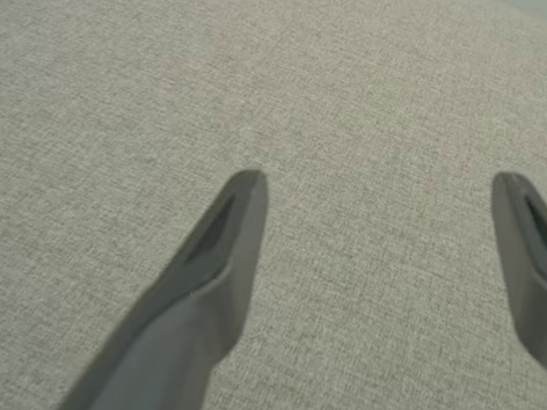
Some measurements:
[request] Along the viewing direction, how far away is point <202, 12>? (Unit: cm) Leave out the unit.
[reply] 31.6
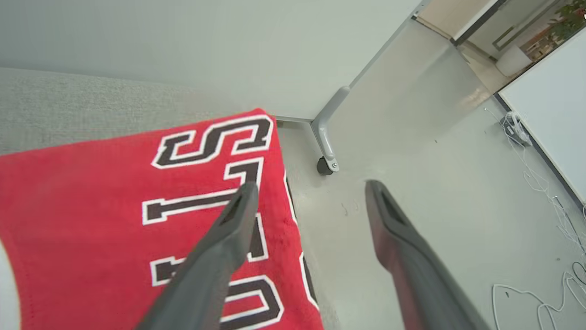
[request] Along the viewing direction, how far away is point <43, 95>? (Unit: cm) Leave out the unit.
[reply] 23.0
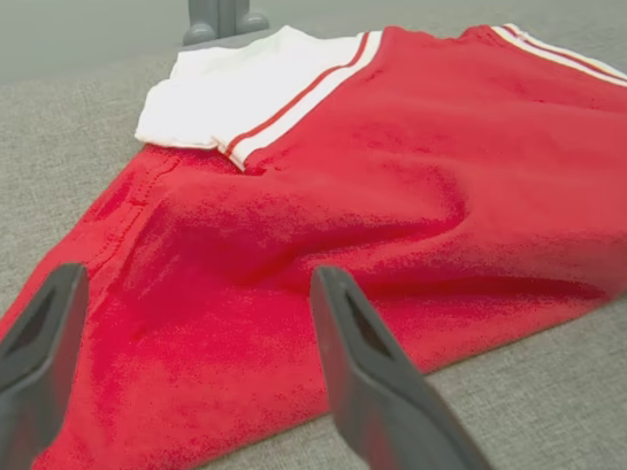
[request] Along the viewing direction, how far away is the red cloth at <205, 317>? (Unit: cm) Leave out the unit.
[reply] 19.4
